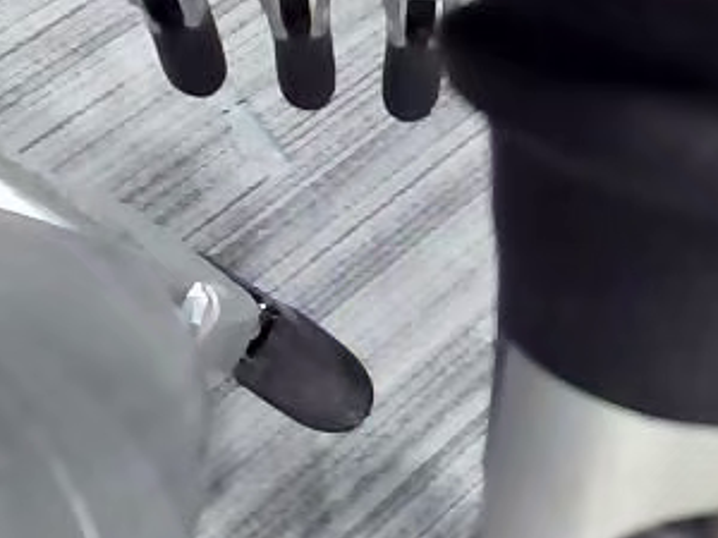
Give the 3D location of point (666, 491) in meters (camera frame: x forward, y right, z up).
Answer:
(0.101, 0.043, -0.031)

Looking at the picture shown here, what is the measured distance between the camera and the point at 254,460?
532 mm

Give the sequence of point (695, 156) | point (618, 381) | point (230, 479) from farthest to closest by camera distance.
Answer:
point (230, 479) → point (618, 381) → point (695, 156)

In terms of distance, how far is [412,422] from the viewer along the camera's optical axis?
55.9cm

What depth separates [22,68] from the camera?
0.528 meters

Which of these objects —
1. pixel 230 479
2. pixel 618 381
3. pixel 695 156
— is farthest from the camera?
pixel 230 479

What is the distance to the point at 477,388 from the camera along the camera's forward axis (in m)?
0.573

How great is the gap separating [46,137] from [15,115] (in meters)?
0.026

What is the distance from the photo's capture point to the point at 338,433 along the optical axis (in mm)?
548

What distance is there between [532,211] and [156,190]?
0.487 meters

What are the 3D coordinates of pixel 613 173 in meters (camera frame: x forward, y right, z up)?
(0.075, 0.026, 0.010)

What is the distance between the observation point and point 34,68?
530 millimetres

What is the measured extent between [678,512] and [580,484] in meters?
0.015

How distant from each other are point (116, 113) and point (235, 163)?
0.095 meters

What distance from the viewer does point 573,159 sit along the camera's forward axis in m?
0.076

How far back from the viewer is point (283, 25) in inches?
6.98

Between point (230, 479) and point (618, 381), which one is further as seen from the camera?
point (230, 479)

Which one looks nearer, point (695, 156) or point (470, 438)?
point (695, 156)

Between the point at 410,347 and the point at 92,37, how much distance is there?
337mm

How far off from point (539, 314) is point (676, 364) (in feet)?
0.057

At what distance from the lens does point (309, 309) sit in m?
0.552

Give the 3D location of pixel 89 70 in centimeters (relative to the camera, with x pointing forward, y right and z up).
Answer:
(53.7, -20.1, 14.8)

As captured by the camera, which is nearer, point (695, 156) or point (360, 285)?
point (695, 156)
